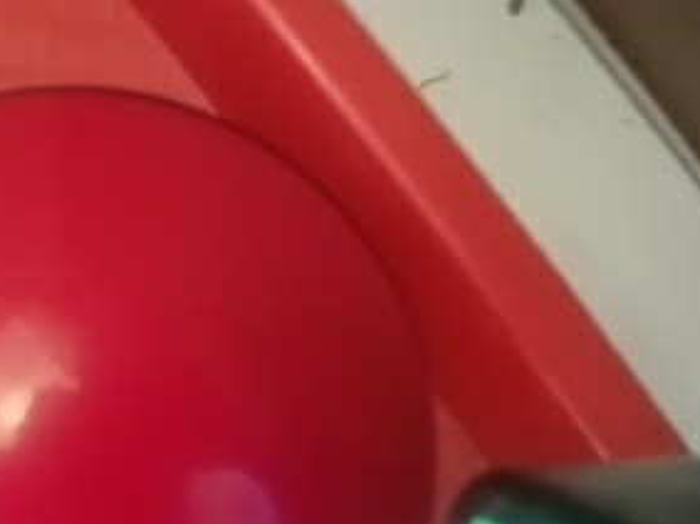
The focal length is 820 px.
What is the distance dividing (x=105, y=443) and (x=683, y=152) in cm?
11.0

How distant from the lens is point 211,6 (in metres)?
0.11

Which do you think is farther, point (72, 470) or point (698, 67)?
point (698, 67)

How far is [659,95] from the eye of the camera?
0.14 m

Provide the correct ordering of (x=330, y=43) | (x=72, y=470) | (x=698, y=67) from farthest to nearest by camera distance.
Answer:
(x=698, y=67)
(x=330, y=43)
(x=72, y=470)

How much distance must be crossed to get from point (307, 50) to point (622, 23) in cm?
6.1

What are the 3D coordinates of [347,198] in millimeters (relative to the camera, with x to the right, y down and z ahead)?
(0, -8, 109)

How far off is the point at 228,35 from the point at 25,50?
1.17 inches

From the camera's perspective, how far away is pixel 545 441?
0.360 feet

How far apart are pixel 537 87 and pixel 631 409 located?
0.06 metres

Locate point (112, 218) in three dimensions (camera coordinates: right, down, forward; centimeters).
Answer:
(-2.2, -0.4, 7.5)

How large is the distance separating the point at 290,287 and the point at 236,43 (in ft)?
0.14

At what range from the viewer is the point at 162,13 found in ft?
0.37

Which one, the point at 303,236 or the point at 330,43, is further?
the point at 330,43

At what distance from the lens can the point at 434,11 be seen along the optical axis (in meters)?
0.14

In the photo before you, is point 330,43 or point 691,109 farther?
point 691,109

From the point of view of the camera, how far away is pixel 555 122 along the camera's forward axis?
13.9 centimetres

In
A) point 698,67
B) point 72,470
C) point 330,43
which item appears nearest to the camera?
point 72,470

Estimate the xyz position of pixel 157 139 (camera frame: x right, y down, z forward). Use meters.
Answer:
(-0.019, -0.012, 0.080)

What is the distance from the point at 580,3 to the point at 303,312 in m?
0.09

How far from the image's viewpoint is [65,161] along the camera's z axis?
0.07 meters

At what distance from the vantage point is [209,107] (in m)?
0.12

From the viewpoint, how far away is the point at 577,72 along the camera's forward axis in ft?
0.47
